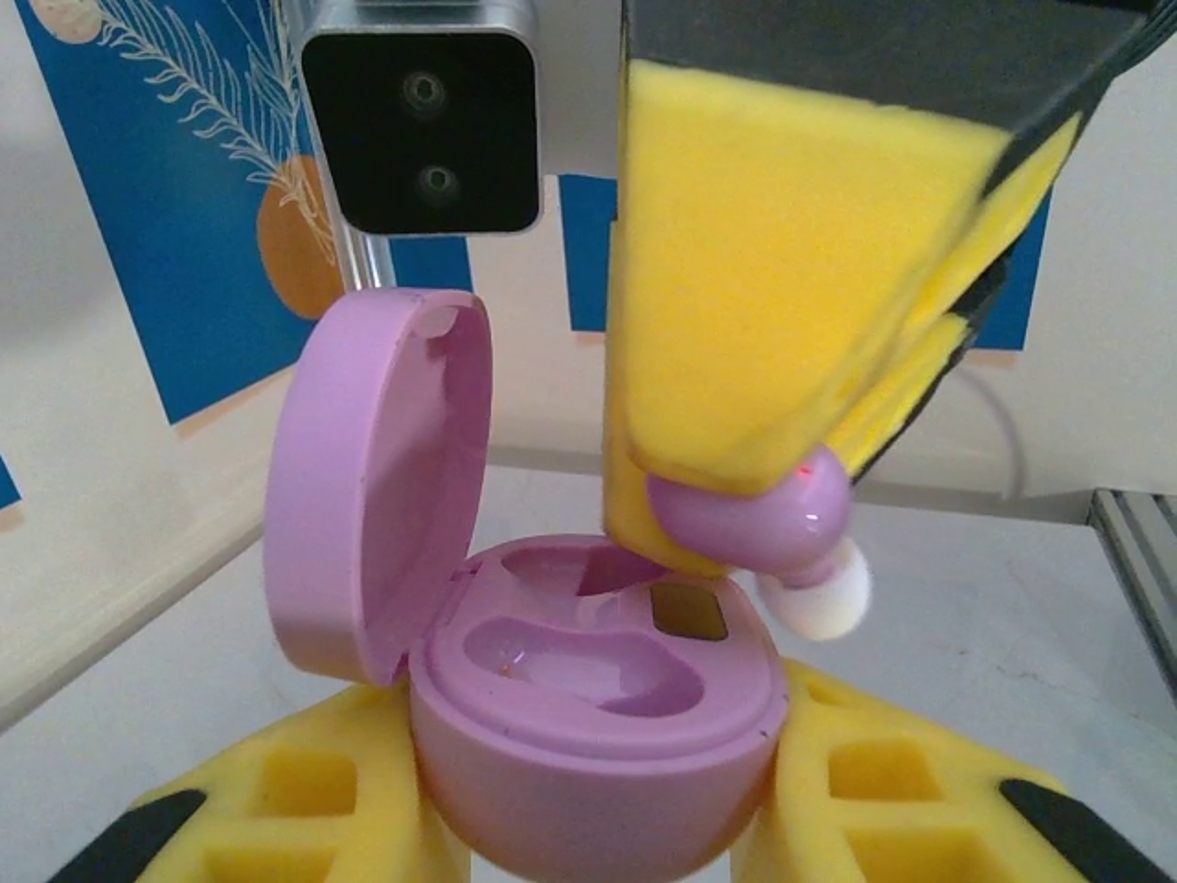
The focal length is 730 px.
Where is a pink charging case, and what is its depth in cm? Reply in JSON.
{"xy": [561, 780], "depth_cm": 5.9}
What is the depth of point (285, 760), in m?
0.068
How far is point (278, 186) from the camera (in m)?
0.694
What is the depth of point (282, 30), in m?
0.682
